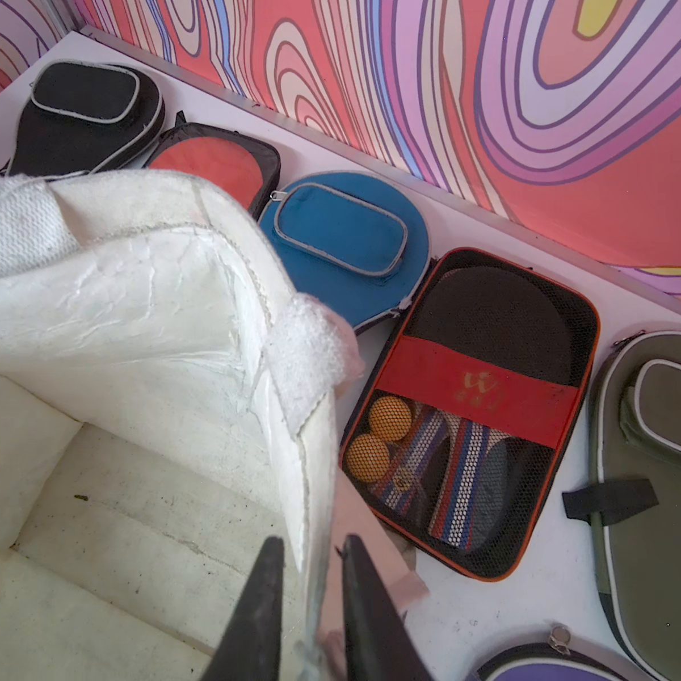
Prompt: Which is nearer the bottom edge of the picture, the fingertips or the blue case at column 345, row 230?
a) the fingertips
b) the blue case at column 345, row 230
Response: a

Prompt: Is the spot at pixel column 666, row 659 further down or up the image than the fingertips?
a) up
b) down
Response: b

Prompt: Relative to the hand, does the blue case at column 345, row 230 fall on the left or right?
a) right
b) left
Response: a

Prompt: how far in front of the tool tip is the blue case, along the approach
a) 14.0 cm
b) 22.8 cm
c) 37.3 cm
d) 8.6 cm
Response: c

